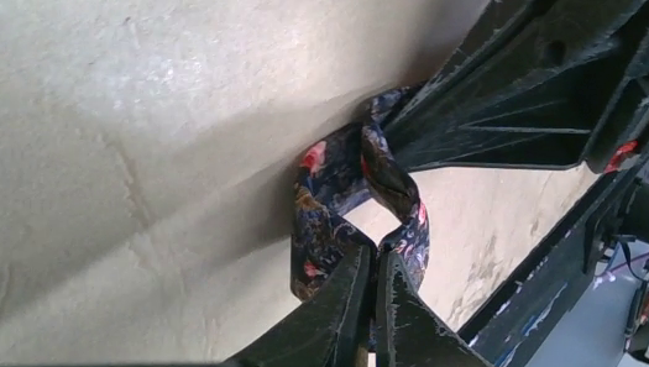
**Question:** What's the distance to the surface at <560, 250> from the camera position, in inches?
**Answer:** 17.6 inches

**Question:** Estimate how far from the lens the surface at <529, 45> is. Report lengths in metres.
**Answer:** 0.160 metres

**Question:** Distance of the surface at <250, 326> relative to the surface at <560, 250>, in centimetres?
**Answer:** 33.8 centimetres

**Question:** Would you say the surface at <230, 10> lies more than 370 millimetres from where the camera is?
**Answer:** no

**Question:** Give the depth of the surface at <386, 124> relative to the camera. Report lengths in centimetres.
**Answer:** 20.2 centimetres

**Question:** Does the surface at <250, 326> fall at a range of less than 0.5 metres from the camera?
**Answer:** yes

